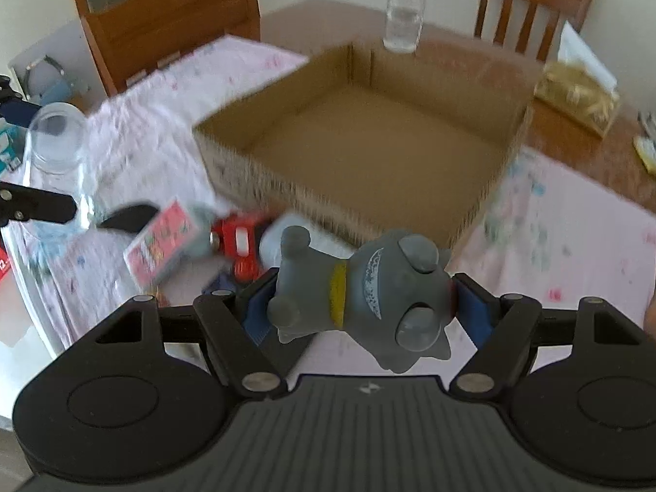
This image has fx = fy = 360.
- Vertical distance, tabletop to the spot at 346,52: 0.058m.
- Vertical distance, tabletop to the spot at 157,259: 0.019m.
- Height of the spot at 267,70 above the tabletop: 0.000m.
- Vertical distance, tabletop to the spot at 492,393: 0.208m.
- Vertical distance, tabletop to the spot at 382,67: 0.050m.
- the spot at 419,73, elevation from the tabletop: 0.059m.
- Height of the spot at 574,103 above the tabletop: 0.026m.
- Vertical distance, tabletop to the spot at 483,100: 0.056m.
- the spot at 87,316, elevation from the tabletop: 0.000m.
